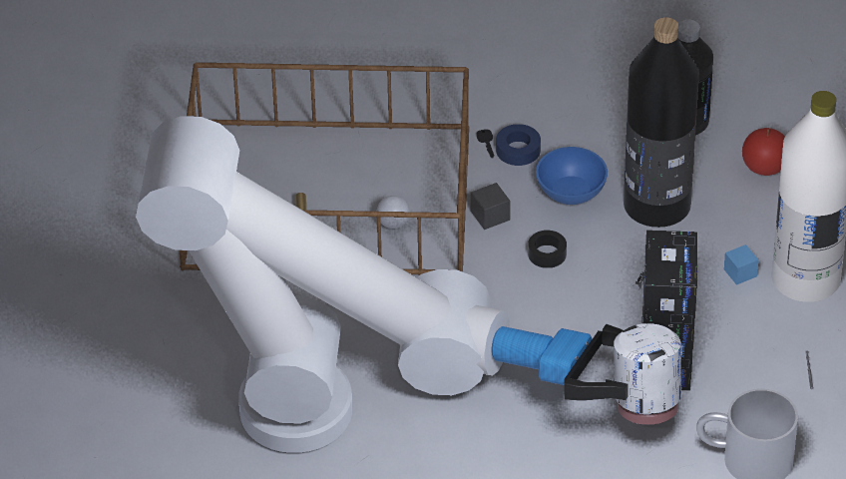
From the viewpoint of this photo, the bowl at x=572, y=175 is 4.38 m away.
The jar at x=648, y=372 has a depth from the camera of 3.95 m.
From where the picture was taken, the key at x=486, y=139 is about 4.43 m away.
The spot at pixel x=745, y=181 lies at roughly 4.37 m from the camera.
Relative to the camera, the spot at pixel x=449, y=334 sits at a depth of 4.02 m.
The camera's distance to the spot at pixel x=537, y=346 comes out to 4.03 m.
